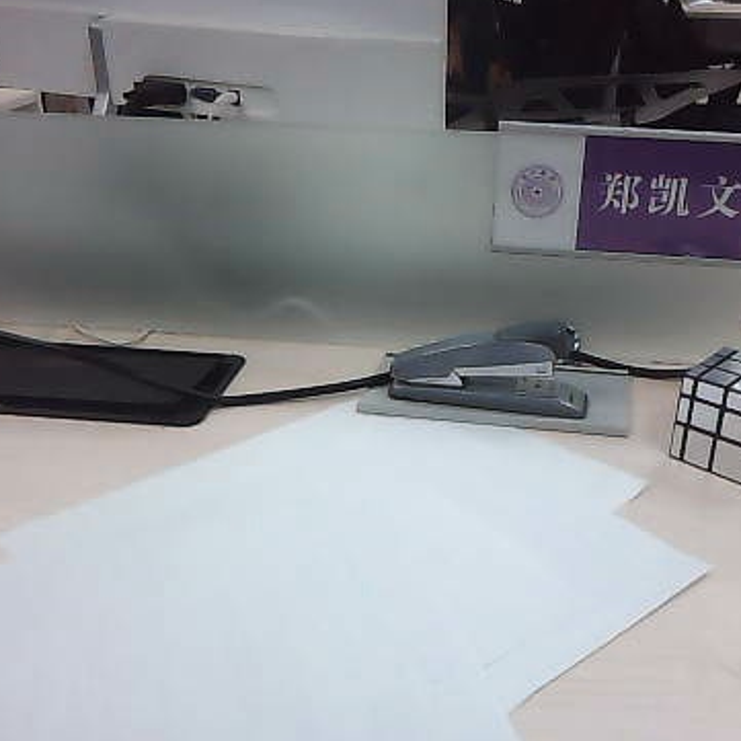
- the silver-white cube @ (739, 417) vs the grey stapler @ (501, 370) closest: the silver-white cube
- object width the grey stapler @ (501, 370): 5.0 centimeters
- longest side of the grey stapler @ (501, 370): 10.9 centimeters
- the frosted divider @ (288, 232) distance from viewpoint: 69.8 centimeters
